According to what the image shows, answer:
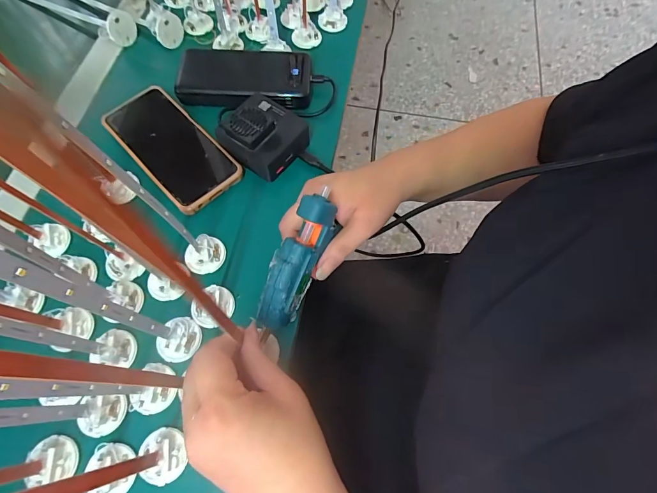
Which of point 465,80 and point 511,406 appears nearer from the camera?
point 511,406

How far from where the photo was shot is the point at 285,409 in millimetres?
223

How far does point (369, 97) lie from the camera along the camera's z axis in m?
1.385

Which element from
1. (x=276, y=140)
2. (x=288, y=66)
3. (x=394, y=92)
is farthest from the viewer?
(x=394, y=92)

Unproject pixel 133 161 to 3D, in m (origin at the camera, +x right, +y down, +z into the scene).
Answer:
(-0.213, -0.093, 0.392)

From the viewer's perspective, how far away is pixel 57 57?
705 millimetres

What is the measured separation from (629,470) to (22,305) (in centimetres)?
43.7

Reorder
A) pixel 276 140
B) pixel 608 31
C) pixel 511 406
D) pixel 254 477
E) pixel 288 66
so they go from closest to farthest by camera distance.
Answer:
1. pixel 511 406
2. pixel 254 477
3. pixel 276 140
4. pixel 288 66
5. pixel 608 31

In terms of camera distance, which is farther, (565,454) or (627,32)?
(627,32)

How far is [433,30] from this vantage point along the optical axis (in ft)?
5.007

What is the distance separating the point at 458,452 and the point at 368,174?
0.722ft

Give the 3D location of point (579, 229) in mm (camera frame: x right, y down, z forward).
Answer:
(133, -9, 190)

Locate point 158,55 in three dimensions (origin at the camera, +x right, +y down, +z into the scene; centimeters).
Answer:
(-22.4, -25.2, 47.2)

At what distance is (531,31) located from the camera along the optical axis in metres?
1.525

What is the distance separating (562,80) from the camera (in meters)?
1.405

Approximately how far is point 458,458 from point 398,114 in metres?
1.336

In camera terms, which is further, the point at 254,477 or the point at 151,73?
the point at 151,73

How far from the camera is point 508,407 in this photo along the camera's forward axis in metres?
0.172

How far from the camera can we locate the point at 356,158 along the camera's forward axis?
4.203ft

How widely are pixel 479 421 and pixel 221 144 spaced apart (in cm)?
35.0

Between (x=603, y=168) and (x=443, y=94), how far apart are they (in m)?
1.354

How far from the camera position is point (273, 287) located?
0.919ft

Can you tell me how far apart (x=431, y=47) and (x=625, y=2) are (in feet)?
3.074
